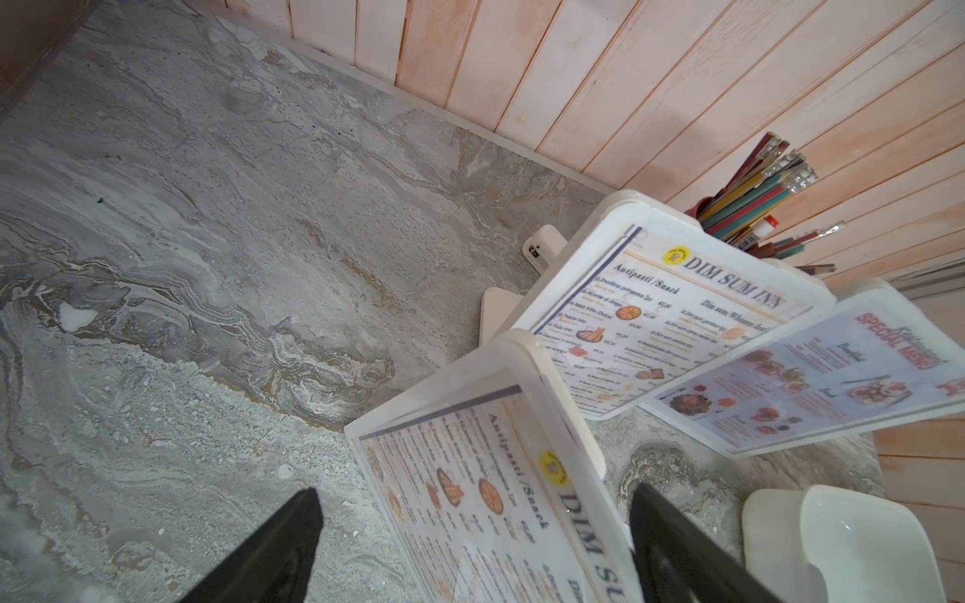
Tell me the gap between the fingertips and the white menu holder seen at column 569, row 418.
(A) 4 centimeters
(B) 2 centimeters
=> A
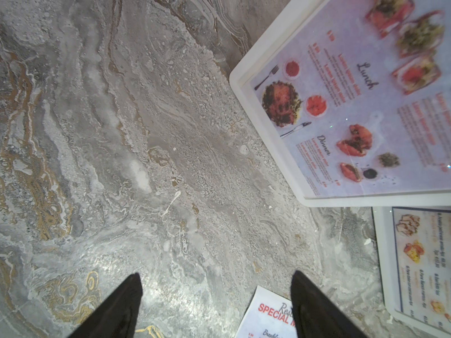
Tell me the gap between the fingertips and the blue-bordered menu seen at column 432, row 269.
(A) 28 centimeters
(B) 46 centimeters
=> A
